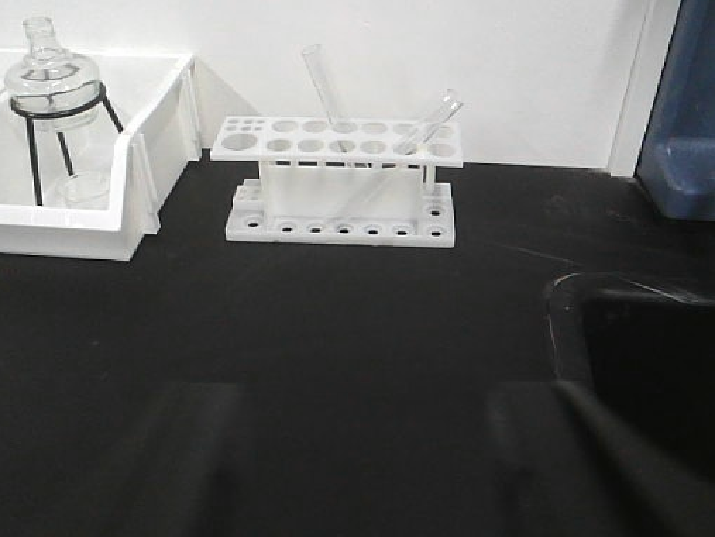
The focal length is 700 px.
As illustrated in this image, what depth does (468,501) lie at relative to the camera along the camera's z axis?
0.453 metres

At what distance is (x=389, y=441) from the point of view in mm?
489

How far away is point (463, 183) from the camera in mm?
735

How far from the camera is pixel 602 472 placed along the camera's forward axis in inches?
3.70

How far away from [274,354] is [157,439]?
0.456 m

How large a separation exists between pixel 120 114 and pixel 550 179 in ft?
1.504

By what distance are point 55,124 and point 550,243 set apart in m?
0.455

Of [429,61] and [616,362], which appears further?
[429,61]

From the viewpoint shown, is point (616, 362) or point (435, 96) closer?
point (616, 362)

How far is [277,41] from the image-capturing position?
0.713 metres

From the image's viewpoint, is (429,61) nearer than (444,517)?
No

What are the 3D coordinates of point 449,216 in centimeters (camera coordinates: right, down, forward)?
(8.9, -5.1, 67.2)

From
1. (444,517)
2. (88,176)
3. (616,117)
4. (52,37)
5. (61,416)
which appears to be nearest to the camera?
(444,517)

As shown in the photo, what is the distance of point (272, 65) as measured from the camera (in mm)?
731

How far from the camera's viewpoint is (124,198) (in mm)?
598

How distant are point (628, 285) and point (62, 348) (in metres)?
0.474

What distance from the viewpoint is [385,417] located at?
505mm

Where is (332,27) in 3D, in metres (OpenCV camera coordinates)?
(-0.025, -0.242, 0.696)

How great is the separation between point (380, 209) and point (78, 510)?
0.591 metres

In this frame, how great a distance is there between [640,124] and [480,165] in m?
0.167

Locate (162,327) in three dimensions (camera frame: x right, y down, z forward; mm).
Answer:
(-159, 48, 578)

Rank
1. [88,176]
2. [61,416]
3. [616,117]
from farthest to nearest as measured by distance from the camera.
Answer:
[616,117], [88,176], [61,416]

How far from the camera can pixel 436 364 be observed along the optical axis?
542 millimetres
